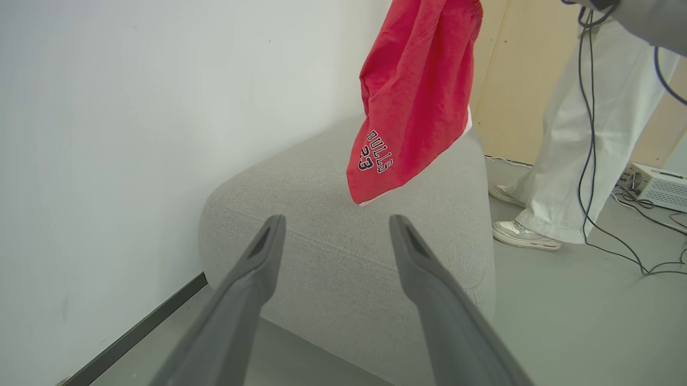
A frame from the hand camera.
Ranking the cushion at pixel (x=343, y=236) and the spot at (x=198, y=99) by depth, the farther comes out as the spot at (x=198, y=99).
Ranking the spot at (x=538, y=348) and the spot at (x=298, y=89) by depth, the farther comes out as the spot at (x=298, y=89).
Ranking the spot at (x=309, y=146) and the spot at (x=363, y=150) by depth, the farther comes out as the spot at (x=309, y=146).
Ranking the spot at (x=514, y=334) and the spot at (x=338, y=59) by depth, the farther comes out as the spot at (x=338, y=59).
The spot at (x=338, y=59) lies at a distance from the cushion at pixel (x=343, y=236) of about 83 cm.
